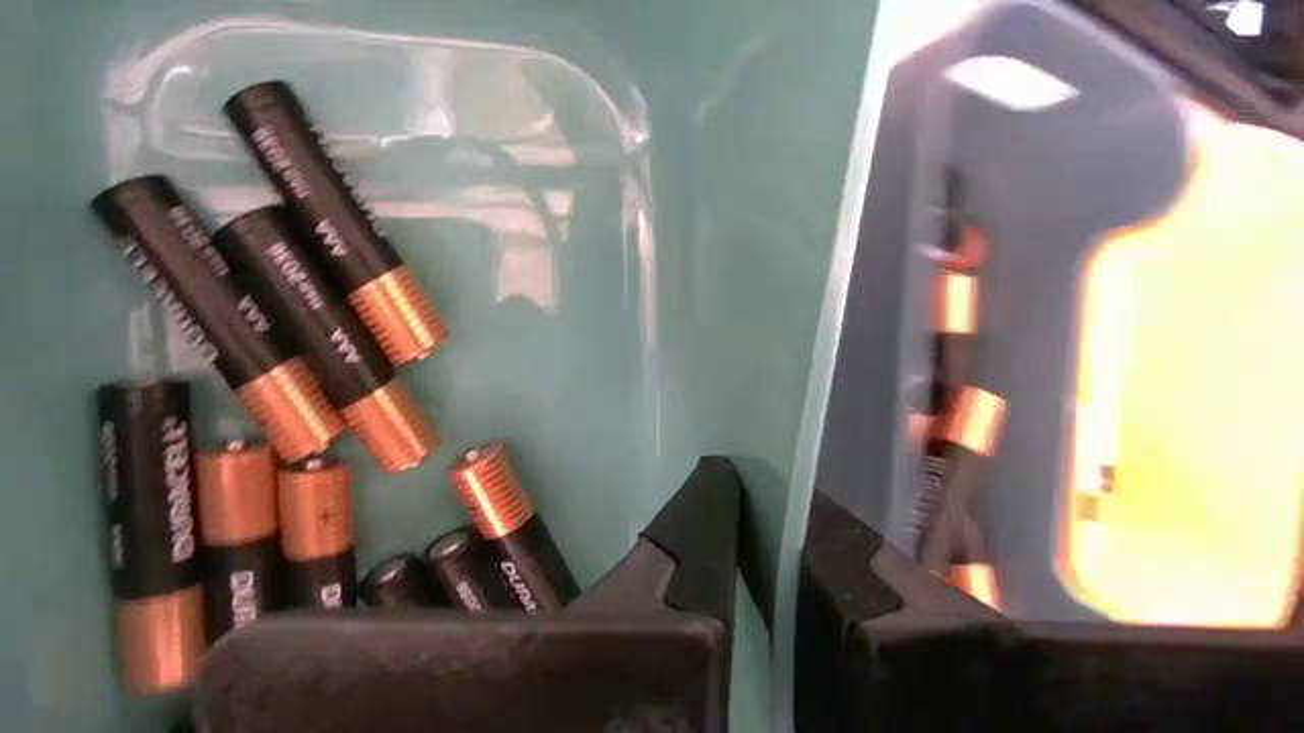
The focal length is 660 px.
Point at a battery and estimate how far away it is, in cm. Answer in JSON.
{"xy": [265, 108], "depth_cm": 11.5}
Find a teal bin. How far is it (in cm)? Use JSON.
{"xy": [591, 149], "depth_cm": 14.0}
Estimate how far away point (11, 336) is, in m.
0.105
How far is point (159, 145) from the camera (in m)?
0.113
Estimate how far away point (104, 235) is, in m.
0.111
